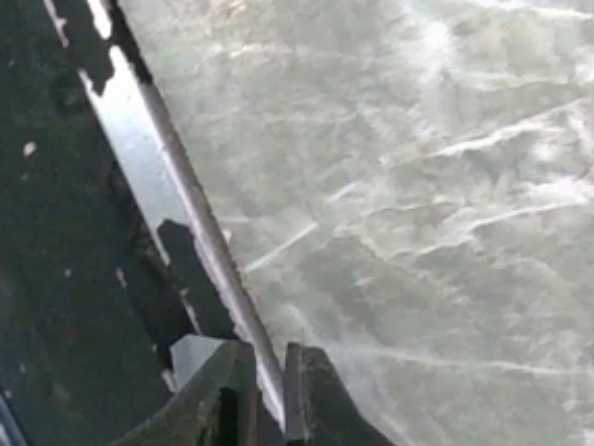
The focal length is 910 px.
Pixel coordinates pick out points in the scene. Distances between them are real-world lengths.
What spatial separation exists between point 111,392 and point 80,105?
0.196 feet

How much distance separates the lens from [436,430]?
175 millimetres

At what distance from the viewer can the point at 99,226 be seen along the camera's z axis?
0.18 metres

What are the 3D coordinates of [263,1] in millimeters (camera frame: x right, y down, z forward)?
(-6, -39, 160)

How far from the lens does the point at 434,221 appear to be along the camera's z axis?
0.16 metres

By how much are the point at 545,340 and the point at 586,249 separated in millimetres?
19

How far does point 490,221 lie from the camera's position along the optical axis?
0.529ft

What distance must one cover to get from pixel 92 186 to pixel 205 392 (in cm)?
6.7

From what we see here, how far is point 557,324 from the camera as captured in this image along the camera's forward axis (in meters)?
0.16

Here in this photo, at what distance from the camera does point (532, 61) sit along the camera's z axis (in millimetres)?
152

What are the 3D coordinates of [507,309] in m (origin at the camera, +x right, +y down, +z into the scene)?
(0.038, 0.016, 0.165)

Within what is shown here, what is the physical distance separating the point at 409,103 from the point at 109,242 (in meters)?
0.07

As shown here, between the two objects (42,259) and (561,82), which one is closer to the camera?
(561,82)

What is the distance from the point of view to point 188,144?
0.17 metres

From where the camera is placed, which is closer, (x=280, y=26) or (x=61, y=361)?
(x=280, y=26)

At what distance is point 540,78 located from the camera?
0.15 meters

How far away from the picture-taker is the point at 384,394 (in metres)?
0.17

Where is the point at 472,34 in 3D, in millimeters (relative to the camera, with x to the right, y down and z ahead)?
(29, -32, 153)

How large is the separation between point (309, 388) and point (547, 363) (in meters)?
0.06
